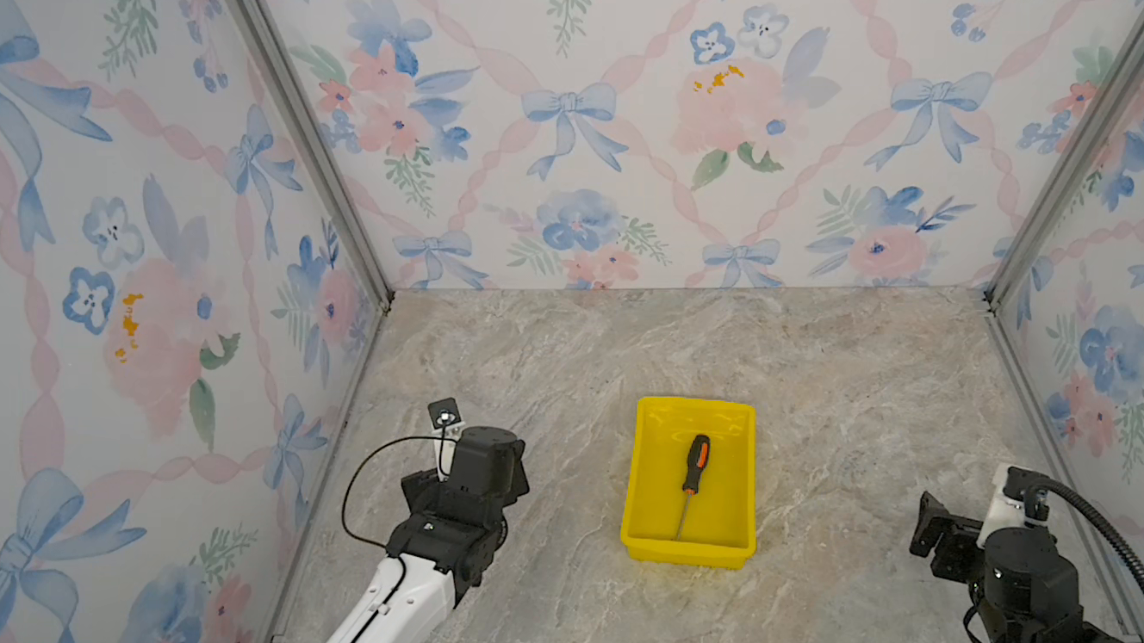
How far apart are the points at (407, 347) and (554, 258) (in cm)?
30.8
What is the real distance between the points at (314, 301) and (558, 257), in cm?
41.7
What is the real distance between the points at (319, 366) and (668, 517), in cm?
62.3
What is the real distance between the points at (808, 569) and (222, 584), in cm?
76.1
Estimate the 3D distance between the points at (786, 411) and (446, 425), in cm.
56.8
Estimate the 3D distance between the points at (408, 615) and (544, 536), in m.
0.41
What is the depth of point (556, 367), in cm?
111.7
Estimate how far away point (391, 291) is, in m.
1.25
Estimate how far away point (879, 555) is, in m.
0.91
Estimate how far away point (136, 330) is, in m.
0.65
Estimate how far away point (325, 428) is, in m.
1.07
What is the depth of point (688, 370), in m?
1.12
